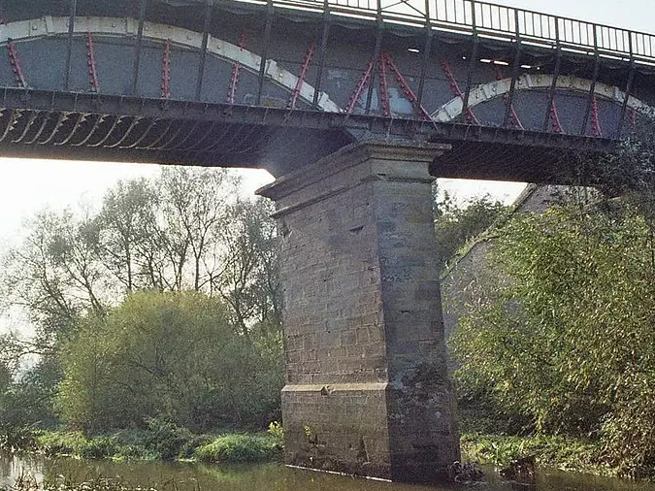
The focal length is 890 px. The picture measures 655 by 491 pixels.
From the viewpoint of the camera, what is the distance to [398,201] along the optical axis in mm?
15502

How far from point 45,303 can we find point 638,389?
86.1ft

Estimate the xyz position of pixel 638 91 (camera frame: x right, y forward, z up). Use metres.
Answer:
(6.86, 19.90, 3.40)

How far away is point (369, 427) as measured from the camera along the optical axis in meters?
15.1

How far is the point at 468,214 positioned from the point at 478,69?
1671cm

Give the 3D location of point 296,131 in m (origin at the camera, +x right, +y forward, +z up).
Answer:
(-0.56, 15.95, 2.05)

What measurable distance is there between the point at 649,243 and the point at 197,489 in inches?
329

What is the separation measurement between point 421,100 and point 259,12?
11.7 feet

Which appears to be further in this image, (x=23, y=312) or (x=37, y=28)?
(x=23, y=312)

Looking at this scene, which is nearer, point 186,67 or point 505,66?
point 186,67

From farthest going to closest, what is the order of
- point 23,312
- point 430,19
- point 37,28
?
point 23,312
point 430,19
point 37,28

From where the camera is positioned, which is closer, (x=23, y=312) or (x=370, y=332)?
(x=370, y=332)

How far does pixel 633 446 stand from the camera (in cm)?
1514

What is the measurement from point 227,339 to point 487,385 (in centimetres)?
873

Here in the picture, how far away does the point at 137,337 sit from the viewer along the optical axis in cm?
2685

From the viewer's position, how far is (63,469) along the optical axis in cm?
2048

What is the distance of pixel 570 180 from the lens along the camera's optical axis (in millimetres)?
18524

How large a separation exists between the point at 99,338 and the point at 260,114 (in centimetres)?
1438

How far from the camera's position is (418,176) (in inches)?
621

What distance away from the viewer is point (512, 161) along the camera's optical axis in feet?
62.2

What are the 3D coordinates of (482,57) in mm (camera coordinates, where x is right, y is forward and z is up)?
(3057, 17624, 3704)

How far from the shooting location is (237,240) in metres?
36.4

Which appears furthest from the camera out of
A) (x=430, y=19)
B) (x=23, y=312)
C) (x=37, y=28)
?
(x=23, y=312)
